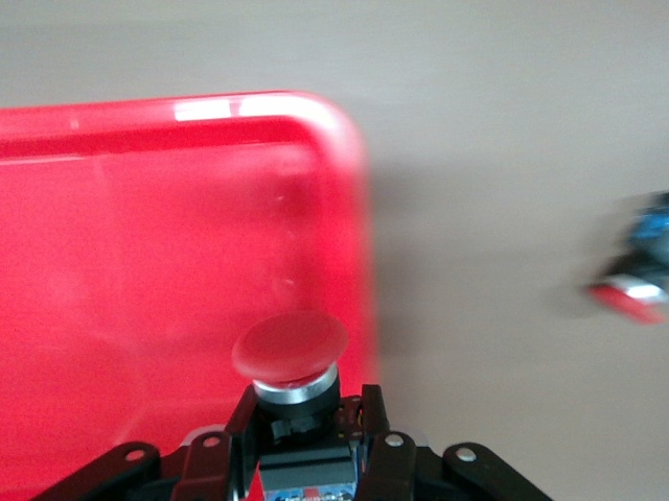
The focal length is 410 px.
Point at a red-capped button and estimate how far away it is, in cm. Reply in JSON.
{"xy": [291, 347], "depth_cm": 13.5}
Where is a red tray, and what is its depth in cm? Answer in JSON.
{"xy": [165, 223], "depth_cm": 23.9}
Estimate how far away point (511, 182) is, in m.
0.25
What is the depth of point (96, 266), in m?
0.24
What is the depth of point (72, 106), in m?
0.20
